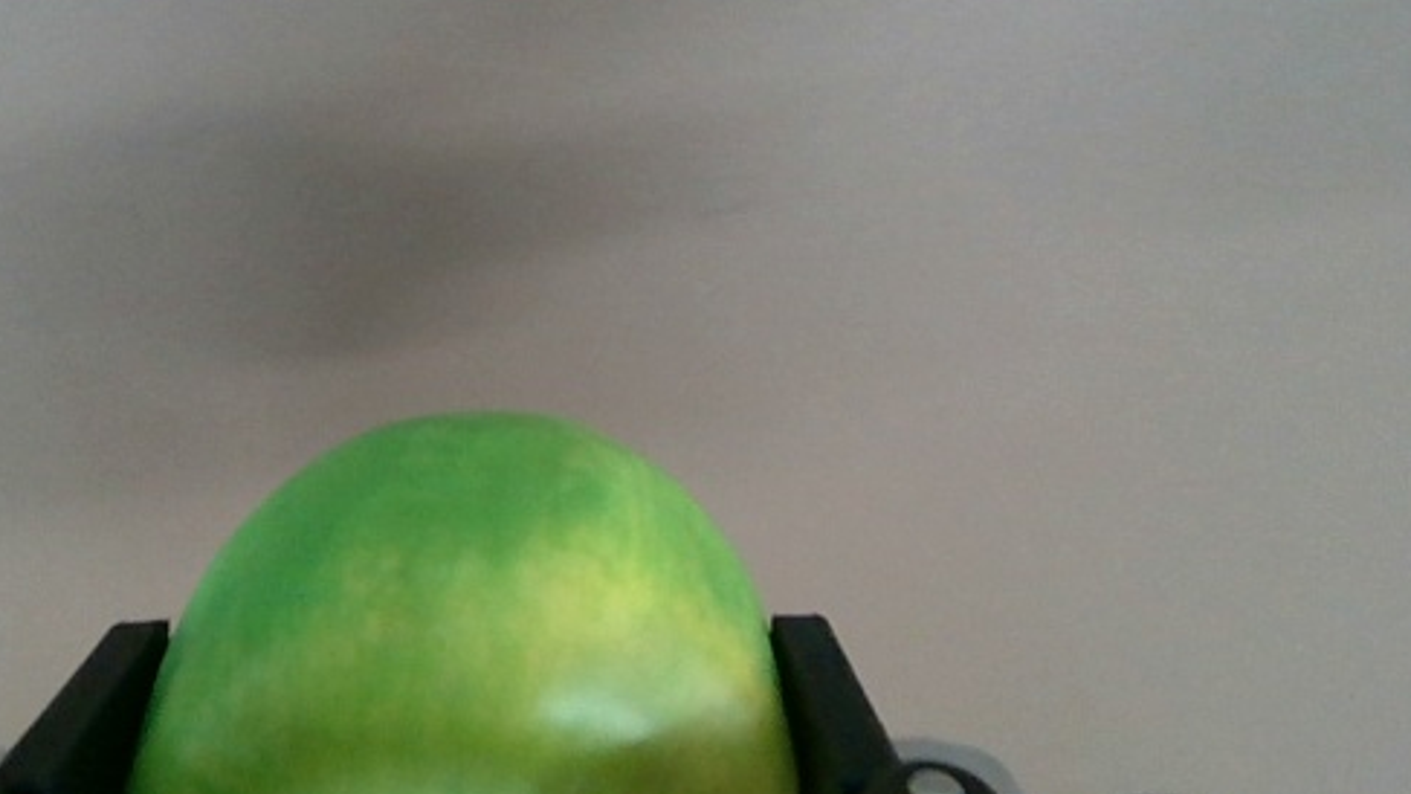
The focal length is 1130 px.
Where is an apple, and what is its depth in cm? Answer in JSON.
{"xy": [465, 696], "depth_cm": 11.2}
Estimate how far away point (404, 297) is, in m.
0.384
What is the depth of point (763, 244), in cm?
36.6
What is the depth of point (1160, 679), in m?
0.435
